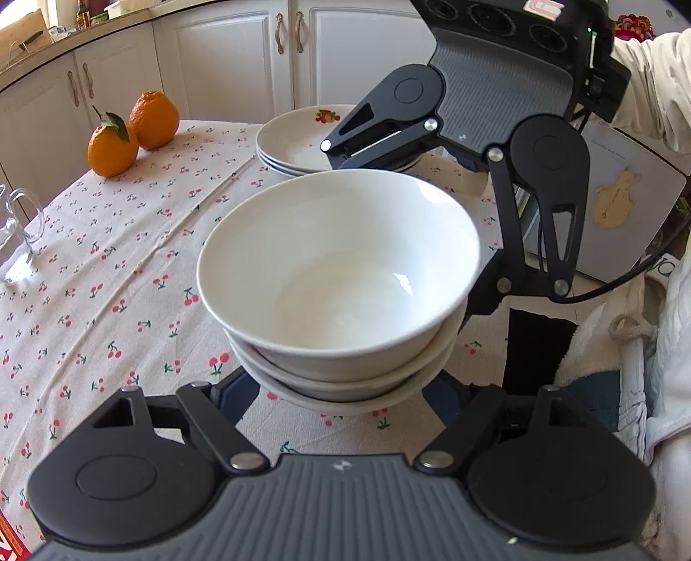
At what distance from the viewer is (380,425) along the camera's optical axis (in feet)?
0.563

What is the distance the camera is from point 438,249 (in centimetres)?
13.2

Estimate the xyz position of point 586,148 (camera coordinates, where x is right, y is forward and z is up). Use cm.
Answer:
(11.3, 10.6, 6.6)

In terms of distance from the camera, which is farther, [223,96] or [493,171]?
[223,96]

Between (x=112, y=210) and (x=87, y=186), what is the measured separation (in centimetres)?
12.4

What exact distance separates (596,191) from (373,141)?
999mm

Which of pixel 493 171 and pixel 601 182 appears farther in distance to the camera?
pixel 601 182

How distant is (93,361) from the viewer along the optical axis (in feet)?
0.601

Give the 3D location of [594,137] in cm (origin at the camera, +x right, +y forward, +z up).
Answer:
(73.7, 64.6, 44.8)

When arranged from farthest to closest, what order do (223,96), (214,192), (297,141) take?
(223,96) > (297,141) > (214,192)

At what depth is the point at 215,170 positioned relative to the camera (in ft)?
1.131

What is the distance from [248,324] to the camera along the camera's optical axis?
0.396 ft

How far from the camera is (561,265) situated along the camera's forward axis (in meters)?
0.117

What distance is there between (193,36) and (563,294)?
1.299 metres

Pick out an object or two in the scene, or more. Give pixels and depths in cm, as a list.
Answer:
- cherry-print tablecloth (108,267): 24.2 cm

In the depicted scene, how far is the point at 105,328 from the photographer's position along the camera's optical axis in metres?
0.202

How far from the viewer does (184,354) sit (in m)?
0.195

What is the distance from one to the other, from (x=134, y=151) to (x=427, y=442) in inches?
18.69
